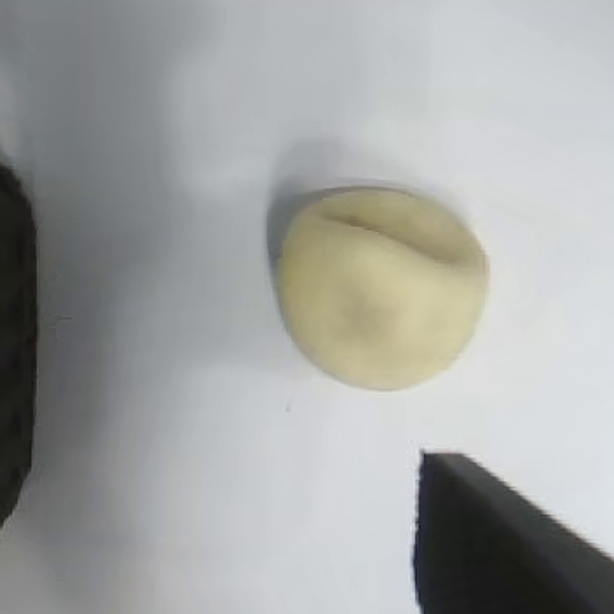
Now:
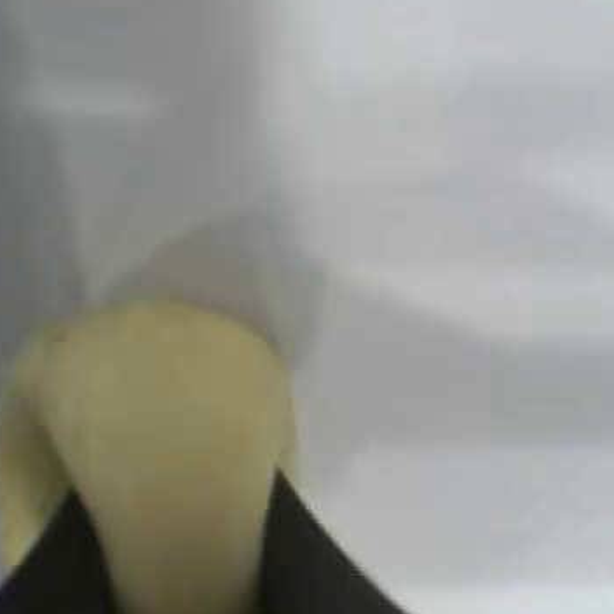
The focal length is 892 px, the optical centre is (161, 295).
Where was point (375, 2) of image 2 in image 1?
[520, 80]
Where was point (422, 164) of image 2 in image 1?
[529, 156]
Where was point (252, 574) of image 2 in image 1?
on the gripper
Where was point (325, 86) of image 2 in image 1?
[489, 114]
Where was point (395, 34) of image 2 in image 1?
[526, 96]
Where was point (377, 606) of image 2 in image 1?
on the gripper
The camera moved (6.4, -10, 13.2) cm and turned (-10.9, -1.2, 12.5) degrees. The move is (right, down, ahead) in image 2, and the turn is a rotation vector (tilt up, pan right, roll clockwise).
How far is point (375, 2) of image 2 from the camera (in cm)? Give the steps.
Same point in image 1: (520, 80)
Lens distortion: small
Corrected for the turn = (520, 80) rotated by (10.9, 1.2, -12.5) degrees = (491, -196)
Parallax in y = -196 - 2 = -198 px
Pixels from centre = -196 - 295 = -491 px
Depth = (focal length * move down - pixels from centre * move ahead) / parallax = (892 * (-10) - (-491) * 13.2) / (-198) = (-8920 - (-6481.2)) / (-198) = -2438.8 / (-198) = 12.3 cm
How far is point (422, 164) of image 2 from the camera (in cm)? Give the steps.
Same point in image 1: (529, 156)
Lens distortion: small
Corrected for the turn = (529, 156) rotated by (10.9, 1.2, -12.5) degrees = (513, -112)
Parallax in y = -112 - 164 = -276 px
Pixels from centre = -112 - 295 = -407 px
Depth = (focal length * move down - pixels from centre * move ahead) / parallax = (892 * (-10) - (-407) * 13.2) / (-276) = (-8920 - (-5372.4)) / (-276) = -3547.6 / (-276) = 12.9 cm
